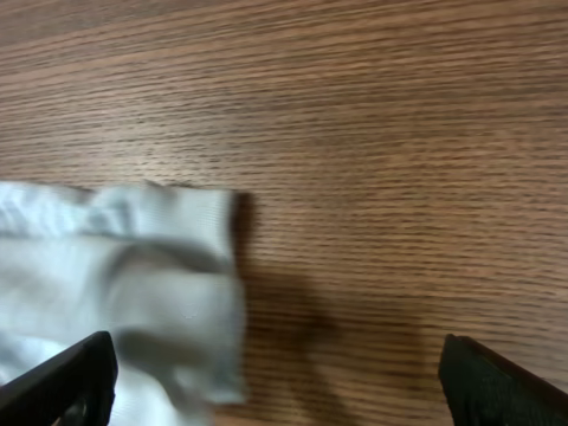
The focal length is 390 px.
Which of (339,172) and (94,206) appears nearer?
(339,172)

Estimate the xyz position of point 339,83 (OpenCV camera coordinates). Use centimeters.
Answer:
(1.7, -4.0, 11.9)

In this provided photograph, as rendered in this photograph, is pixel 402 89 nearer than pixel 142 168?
Yes

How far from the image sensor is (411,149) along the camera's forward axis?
0.11 metres

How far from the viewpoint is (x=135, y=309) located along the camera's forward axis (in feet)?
0.45

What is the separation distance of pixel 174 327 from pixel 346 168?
0.259 ft

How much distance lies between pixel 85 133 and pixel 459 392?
6.00 inches

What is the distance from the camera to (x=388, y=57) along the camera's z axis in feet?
0.37

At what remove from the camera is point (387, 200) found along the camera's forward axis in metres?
0.11

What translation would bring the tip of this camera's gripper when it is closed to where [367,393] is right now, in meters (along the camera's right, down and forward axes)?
(0.025, 0.021, 0.022)

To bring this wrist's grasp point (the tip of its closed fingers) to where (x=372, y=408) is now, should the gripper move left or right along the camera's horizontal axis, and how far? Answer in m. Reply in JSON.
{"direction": "right", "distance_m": 0.026}

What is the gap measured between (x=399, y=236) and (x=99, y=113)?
12.0 cm

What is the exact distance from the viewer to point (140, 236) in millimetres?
141

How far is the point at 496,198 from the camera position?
10.5 centimetres

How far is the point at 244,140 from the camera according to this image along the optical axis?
12.9cm

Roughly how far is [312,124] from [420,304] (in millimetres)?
63

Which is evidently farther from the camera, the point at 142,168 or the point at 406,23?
the point at 142,168

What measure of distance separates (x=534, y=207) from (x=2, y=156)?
0.20 metres

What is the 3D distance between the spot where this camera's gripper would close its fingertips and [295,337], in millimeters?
29

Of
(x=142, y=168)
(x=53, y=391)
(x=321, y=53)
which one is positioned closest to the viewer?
(x=53, y=391)

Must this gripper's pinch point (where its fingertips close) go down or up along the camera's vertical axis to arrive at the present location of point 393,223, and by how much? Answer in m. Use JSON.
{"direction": "up", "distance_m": 0.032}

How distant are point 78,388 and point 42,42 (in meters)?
0.15

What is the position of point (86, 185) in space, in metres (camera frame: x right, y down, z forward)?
(-0.077, -0.011, 0.151)

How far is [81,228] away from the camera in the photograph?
0.490ft

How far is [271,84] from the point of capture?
12.6cm

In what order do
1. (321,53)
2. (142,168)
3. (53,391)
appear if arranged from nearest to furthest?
1. (53,391)
2. (321,53)
3. (142,168)

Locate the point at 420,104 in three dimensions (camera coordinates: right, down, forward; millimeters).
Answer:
(40, -32, 111)
